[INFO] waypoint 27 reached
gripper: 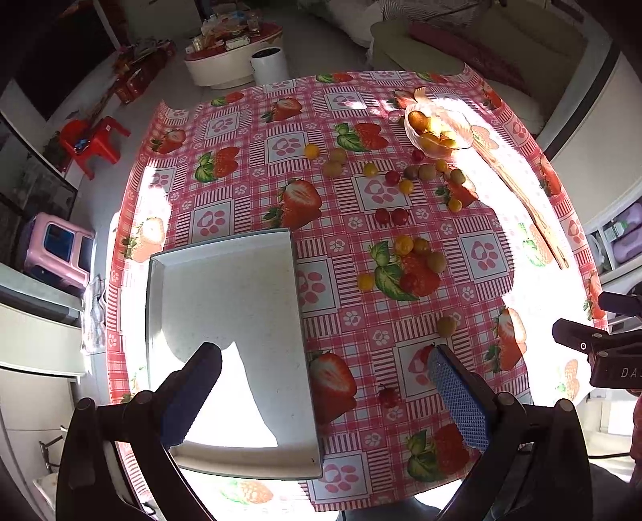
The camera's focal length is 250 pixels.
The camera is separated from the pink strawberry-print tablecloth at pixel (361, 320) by 28.3 centimeters.
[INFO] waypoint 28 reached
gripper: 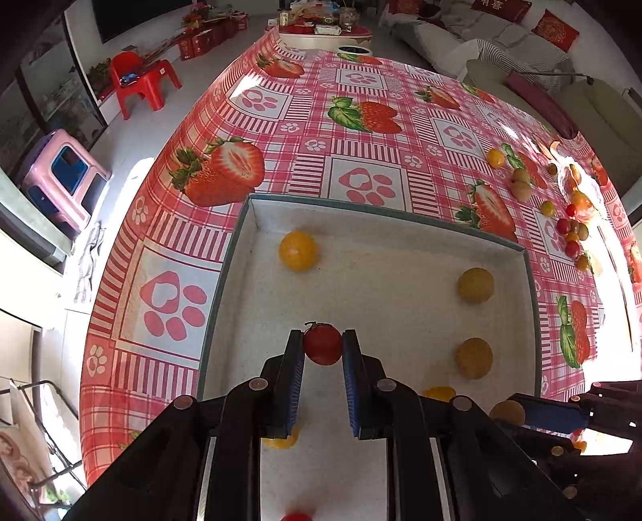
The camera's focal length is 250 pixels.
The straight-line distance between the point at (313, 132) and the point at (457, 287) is 19.7 centimeters.
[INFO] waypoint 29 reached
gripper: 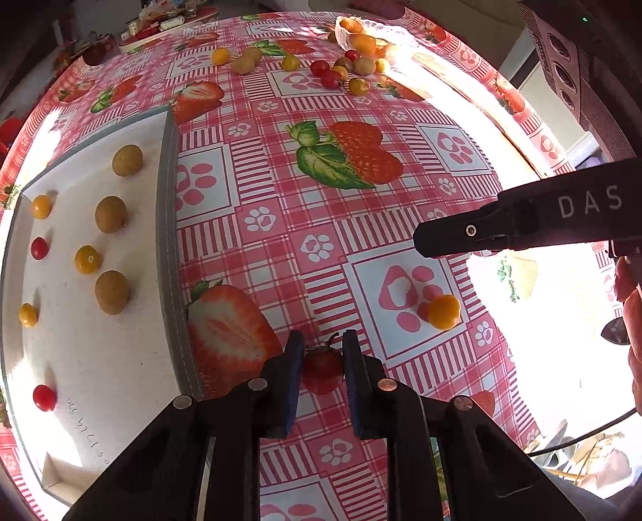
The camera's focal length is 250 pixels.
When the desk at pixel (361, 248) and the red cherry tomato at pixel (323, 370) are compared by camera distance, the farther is the desk.
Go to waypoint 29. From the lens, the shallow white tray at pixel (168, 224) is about 12.0 centimeters away.
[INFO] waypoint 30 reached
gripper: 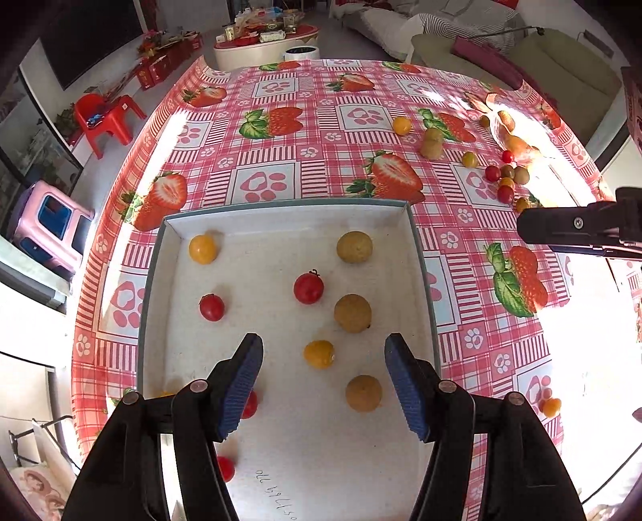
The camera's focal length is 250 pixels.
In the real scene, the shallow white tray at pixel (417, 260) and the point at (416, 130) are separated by 22.0 centimeters, point to point.
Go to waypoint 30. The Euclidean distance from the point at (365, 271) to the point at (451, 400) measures 13.8 centimeters.
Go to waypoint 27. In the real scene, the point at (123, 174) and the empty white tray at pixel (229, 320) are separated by 170.0 centimeters, point to point.
